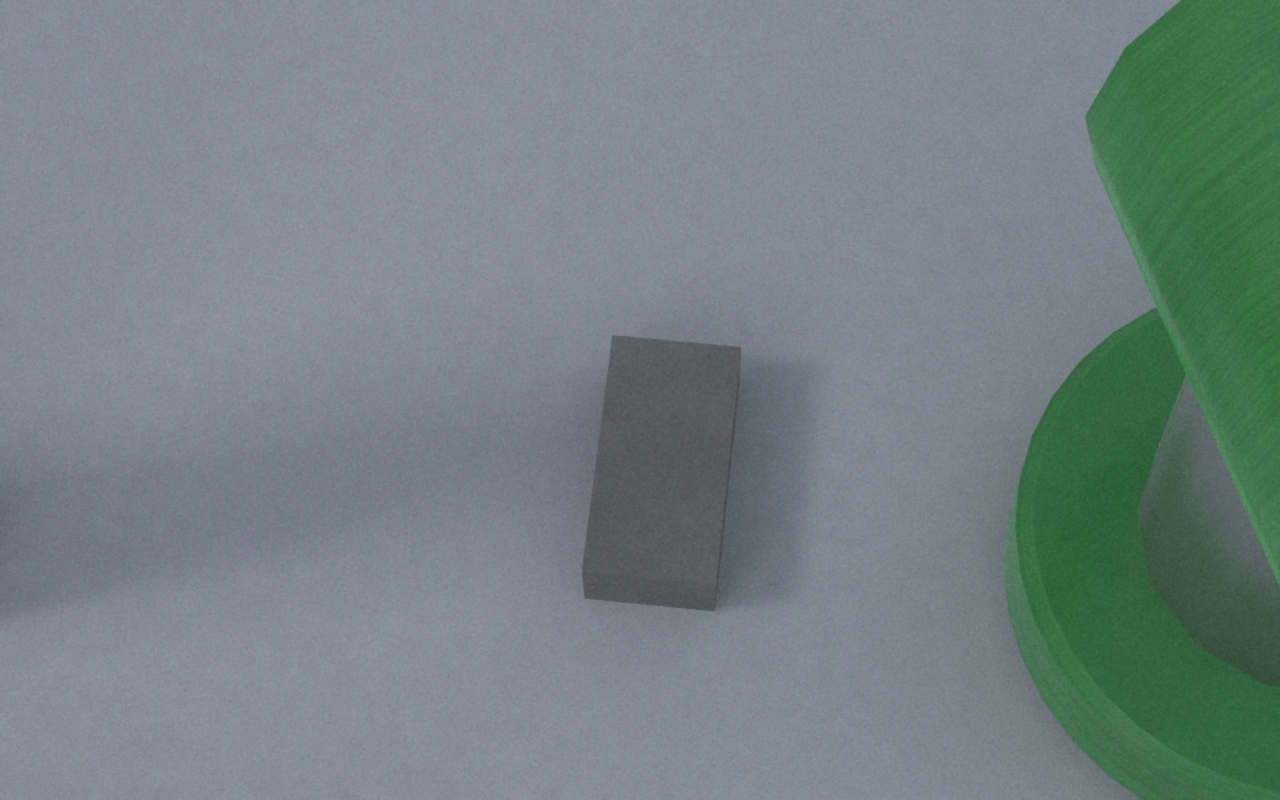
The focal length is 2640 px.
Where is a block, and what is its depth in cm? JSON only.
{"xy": [662, 473], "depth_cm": 67.0}
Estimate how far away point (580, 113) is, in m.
0.74
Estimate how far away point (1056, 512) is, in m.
0.65
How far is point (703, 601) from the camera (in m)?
0.67
